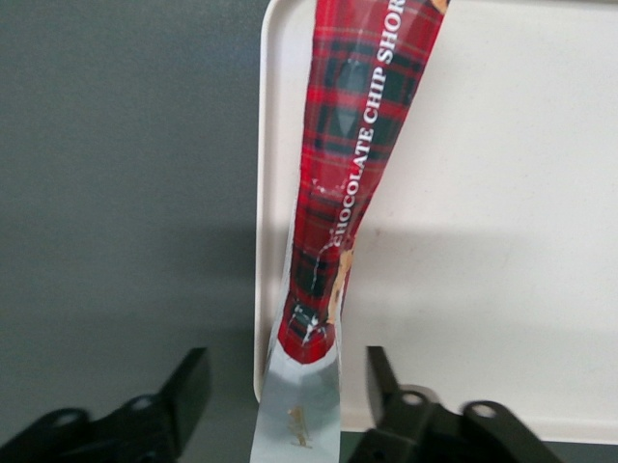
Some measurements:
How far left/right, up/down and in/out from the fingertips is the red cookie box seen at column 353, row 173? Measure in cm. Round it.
2 centimetres to the right / 8 centimetres up / 4 centimetres back
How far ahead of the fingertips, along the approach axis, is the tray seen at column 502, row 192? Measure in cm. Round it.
6 centimetres
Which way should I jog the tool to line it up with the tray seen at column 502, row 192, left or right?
right
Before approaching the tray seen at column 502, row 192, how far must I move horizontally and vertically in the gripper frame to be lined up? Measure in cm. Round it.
12 centimetres to the right / 7 centimetres up
